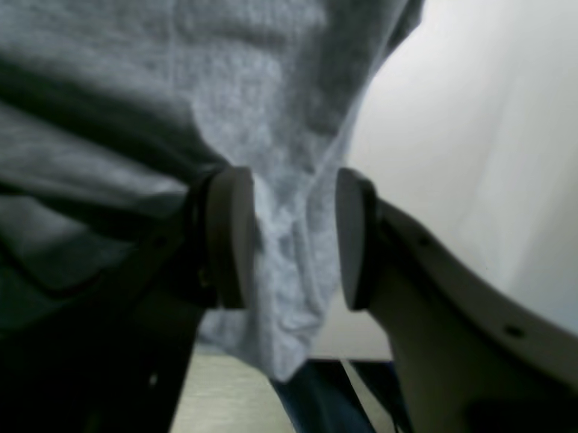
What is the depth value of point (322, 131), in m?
0.155 m
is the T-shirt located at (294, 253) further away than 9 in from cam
no
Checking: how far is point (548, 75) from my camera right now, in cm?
24.7 cm
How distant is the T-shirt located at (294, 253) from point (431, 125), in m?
0.132 m
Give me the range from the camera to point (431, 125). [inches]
8.6 in
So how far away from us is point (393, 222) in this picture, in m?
0.086 m
